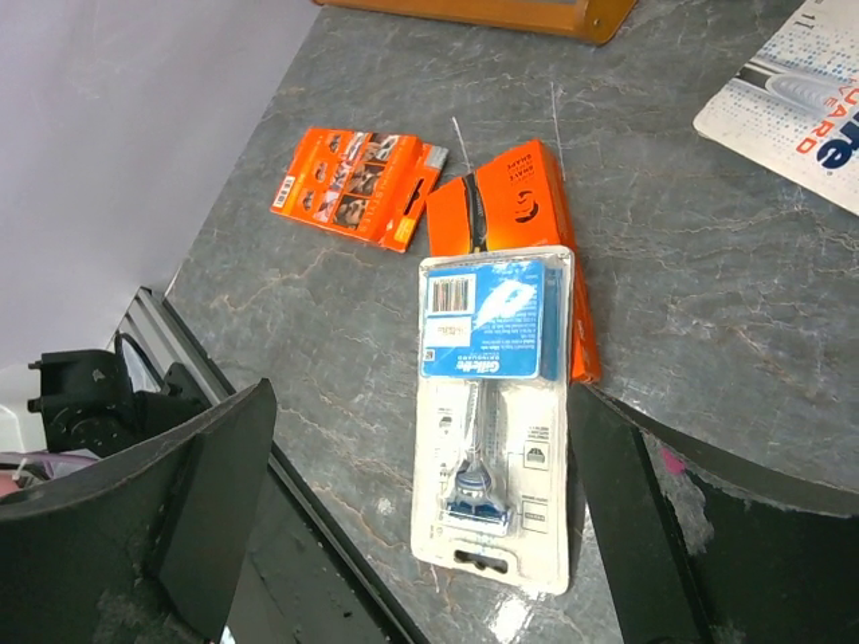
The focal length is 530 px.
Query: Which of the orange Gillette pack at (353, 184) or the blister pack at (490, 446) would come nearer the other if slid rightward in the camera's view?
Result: the orange Gillette pack
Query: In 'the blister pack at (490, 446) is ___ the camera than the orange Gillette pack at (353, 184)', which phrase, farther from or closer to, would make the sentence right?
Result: closer to
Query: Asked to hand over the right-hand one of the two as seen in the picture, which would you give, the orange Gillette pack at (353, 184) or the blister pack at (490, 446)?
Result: the blister pack
